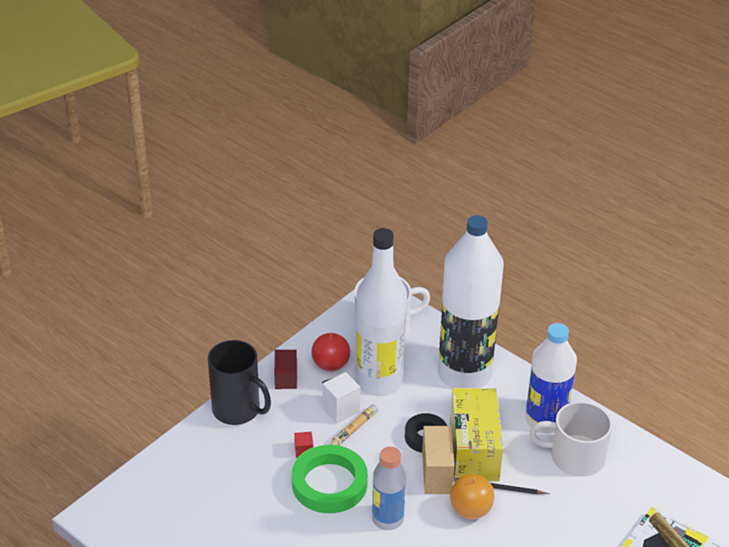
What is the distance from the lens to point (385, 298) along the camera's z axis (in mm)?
2146

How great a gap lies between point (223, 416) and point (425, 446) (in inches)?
12.78

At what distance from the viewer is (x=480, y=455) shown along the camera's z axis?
6.913ft

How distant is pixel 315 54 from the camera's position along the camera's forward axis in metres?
3.990

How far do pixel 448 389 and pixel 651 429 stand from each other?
0.908 meters

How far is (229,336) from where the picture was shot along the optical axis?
10.641 ft

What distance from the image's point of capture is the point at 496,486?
2130 mm

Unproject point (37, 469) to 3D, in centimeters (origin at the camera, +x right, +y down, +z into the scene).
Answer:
(-66.9, 39.9, 294.4)

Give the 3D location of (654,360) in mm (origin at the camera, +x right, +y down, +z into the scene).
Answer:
(645, 194, 3203)

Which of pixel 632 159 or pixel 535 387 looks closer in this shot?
pixel 535 387

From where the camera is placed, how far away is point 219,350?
2207mm

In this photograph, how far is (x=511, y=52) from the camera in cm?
397.2

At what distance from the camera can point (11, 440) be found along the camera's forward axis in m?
3.001

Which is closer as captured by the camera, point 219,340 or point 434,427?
point 434,427

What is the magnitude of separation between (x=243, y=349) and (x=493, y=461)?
1.378 feet

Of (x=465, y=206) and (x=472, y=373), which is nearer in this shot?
(x=472, y=373)

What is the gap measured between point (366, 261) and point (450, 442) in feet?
4.454
